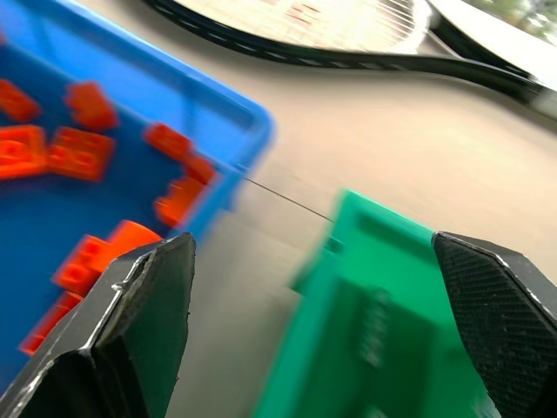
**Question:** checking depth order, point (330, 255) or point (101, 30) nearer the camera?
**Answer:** Point (330, 255).

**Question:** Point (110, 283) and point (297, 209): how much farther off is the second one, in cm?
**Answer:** 17.9 cm.

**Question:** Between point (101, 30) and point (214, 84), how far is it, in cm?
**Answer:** 7.5 cm.

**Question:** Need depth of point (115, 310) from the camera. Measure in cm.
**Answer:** 6.0 cm.

